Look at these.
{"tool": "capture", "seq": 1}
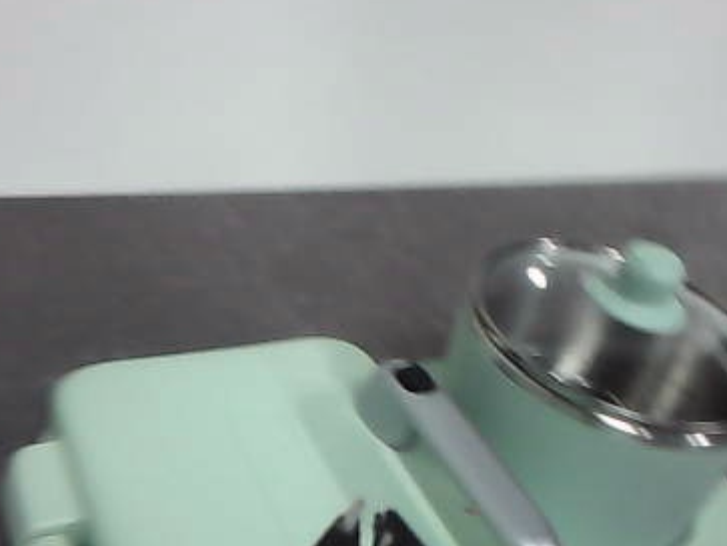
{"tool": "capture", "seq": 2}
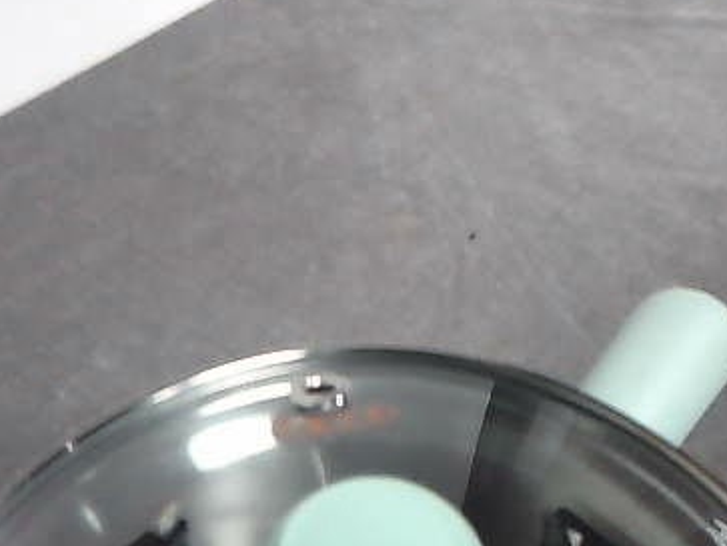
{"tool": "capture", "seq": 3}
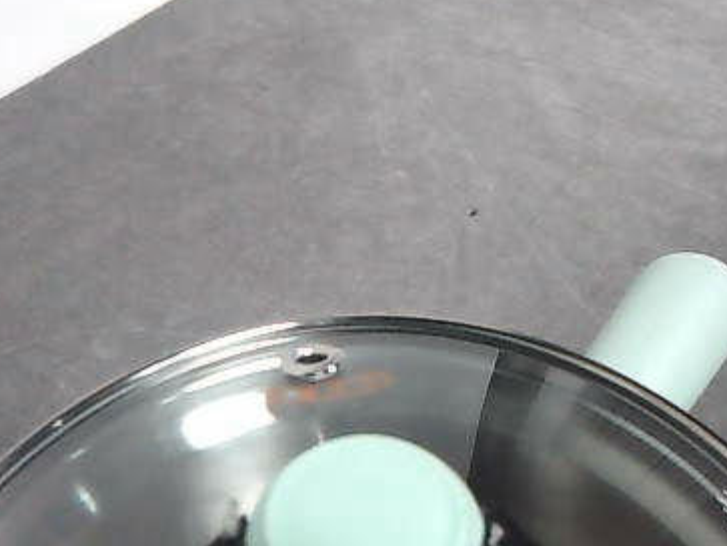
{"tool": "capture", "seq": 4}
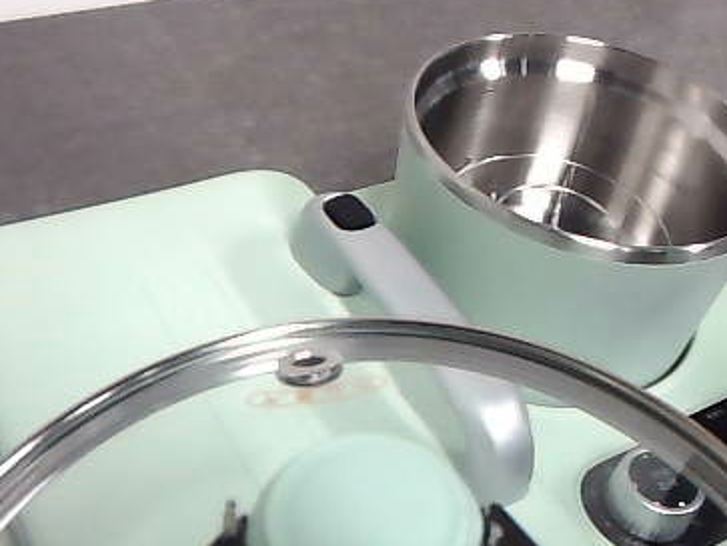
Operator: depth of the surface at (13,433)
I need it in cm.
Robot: 30.5 centimeters
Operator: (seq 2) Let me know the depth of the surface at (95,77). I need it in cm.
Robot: 57.7 centimeters
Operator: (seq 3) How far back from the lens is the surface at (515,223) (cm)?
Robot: 45.1 centimeters
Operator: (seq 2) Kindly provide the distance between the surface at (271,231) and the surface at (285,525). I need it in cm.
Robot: 35.1 centimeters
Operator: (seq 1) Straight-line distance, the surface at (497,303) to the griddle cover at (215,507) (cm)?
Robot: 19.3 centimeters
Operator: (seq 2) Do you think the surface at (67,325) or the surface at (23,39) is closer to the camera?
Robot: the surface at (67,325)
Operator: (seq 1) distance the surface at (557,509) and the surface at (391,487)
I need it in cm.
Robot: 8.0 centimeters
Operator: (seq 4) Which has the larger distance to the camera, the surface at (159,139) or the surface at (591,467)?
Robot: the surface at (159,139)
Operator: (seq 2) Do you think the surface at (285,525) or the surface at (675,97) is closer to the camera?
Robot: the surface at (285,525)
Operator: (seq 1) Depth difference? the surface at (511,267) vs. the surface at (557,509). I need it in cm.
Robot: 7.7 centimeters
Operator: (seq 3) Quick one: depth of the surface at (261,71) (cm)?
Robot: 56.2 centimeters
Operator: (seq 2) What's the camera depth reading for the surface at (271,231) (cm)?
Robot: 46.5 centimeters
